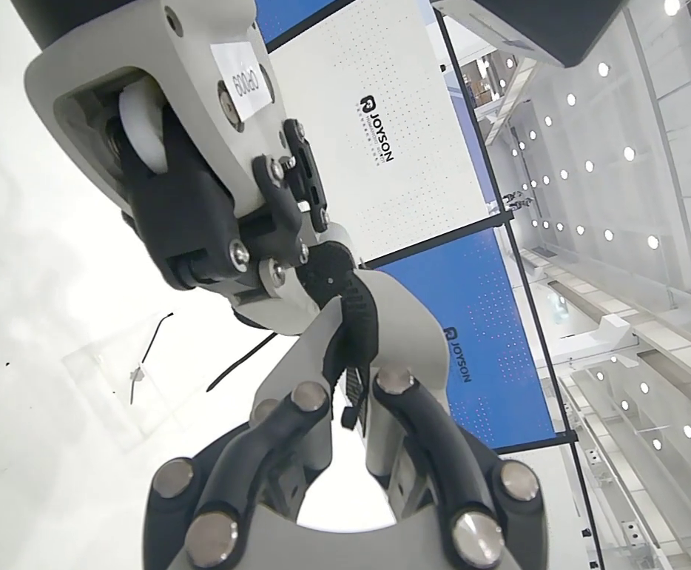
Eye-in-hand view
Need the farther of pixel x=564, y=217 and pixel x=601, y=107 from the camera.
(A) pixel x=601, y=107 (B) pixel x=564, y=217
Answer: B
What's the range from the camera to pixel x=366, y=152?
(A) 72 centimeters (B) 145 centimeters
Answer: B
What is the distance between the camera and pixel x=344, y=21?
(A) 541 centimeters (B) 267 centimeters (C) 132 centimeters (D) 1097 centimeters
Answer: C
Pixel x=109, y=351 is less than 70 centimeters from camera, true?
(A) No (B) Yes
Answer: B
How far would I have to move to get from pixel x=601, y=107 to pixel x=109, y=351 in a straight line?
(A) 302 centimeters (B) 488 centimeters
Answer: B
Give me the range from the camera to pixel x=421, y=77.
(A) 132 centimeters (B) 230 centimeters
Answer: A
